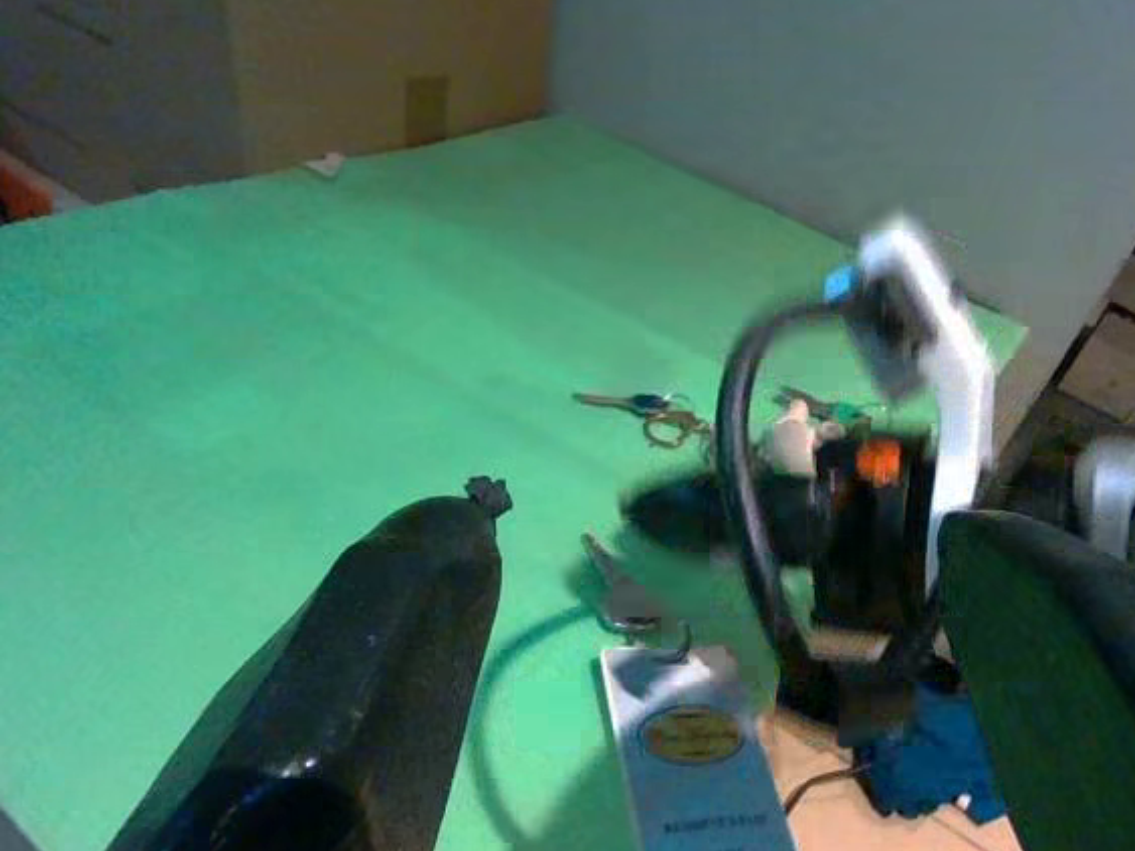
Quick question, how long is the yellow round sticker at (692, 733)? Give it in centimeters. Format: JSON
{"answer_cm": 3.4}
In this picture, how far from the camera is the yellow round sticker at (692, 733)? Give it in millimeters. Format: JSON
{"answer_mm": 269}
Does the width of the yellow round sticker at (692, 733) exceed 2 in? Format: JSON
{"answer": false}
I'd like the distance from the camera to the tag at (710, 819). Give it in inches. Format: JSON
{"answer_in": 9.8}
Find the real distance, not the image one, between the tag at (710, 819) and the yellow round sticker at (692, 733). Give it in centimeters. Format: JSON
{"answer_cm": 2.8}
